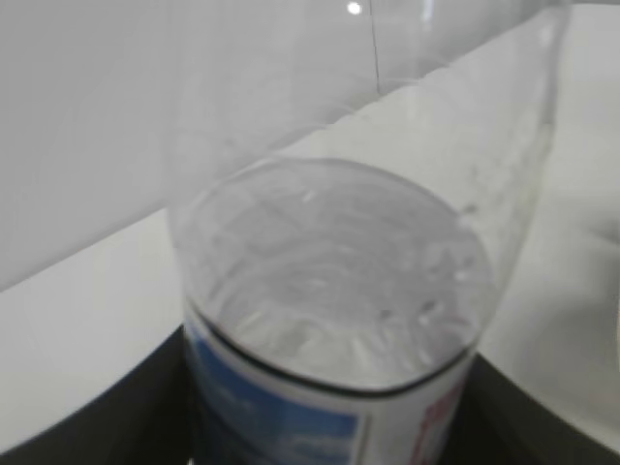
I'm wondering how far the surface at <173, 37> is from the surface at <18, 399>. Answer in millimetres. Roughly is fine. approximately 259 mm
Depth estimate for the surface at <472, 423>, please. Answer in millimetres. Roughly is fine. approximately 86 mm
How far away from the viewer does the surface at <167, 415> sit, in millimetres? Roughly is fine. approximately 87 mm
